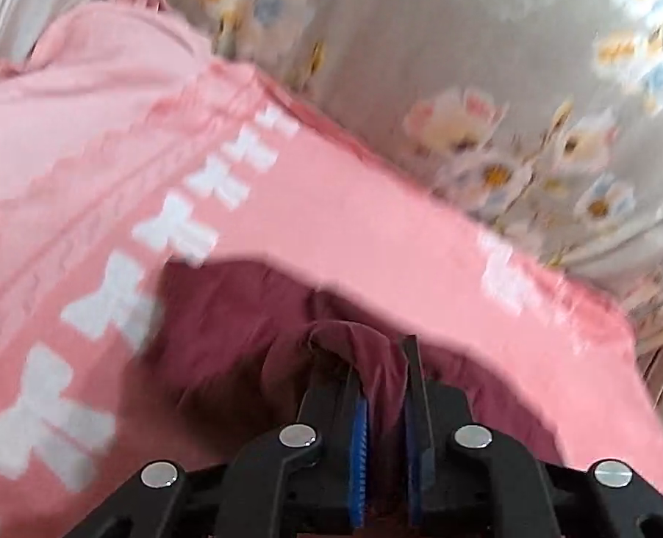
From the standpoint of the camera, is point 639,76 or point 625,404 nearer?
point 639,76

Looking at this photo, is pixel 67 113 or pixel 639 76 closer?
pixel 67 113

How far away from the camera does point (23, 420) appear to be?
0.866 ft

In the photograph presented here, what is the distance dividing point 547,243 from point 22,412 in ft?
3.679

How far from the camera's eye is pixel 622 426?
2.430 ft

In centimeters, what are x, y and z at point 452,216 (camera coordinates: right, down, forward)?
(27.4, -11.8, 100.1)

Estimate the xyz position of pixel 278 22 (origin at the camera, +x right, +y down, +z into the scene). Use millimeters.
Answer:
(-115, -475, 786)

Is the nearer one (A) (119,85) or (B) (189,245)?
(B) (189,245)

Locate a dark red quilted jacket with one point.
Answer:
[239, 333]

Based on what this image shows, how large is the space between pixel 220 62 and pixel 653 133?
0.960 m

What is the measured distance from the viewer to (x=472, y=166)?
0.929 metres

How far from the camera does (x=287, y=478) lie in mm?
69

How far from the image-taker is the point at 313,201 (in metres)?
0.760

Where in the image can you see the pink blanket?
(19, 208)

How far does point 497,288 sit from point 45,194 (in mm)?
820

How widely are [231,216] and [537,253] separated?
821 millimetres

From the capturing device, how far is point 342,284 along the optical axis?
0.624m

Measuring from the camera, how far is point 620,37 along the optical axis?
67.3 cm

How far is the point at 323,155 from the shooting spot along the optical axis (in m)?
0.878
